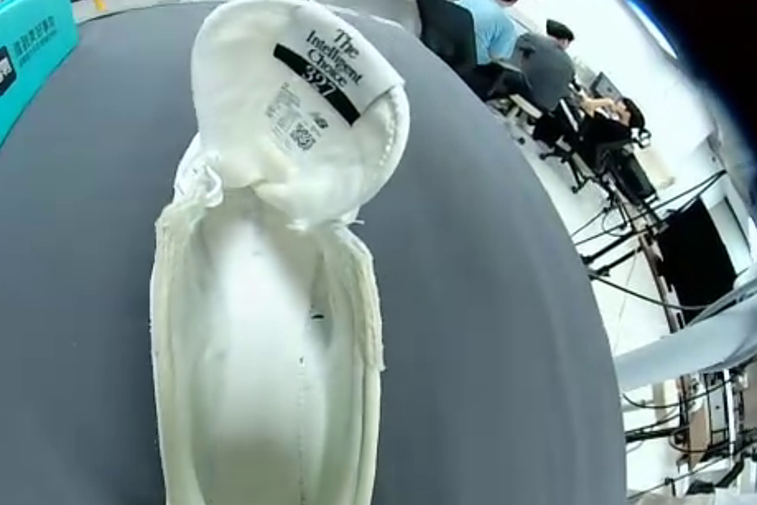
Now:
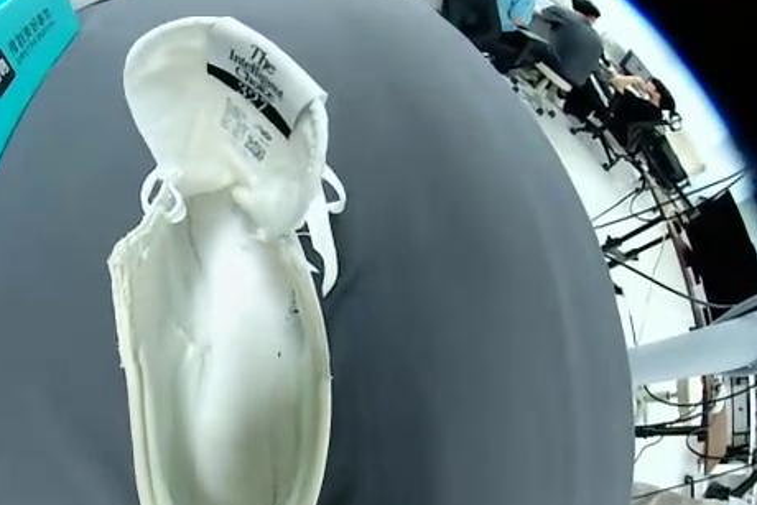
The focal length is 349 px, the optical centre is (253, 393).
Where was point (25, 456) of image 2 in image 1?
[7, 465]
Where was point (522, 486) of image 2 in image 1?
[518, 484]
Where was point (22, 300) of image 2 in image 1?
[10, 300]
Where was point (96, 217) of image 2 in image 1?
[92, 221]
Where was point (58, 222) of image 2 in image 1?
[52, 224]
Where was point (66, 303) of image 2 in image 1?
[58, 304]
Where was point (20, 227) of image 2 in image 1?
[12, 228]
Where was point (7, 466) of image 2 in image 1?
out of view
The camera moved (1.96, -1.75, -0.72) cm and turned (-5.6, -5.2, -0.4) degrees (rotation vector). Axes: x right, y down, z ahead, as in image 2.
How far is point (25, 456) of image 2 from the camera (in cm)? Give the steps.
In image 1: (7, 465)
Lens distortion: too large to triangulate
Depth ≈ 20.7 cm
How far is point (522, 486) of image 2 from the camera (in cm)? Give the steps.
In image 1: (518, 484)
Lens distortion: too large to triangulate
Depth ≈ 20.1 cm
